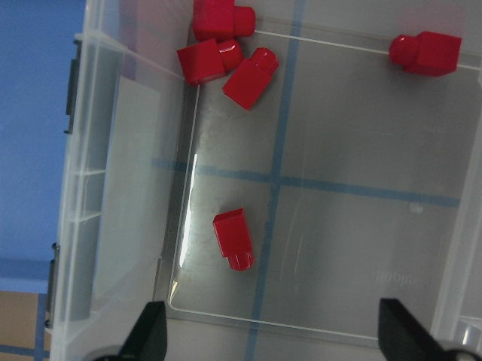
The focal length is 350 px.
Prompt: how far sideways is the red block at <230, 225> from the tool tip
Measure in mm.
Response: My estimate is 26 mm left.

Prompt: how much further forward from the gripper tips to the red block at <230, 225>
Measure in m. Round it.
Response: About 0.18 m along the axis.

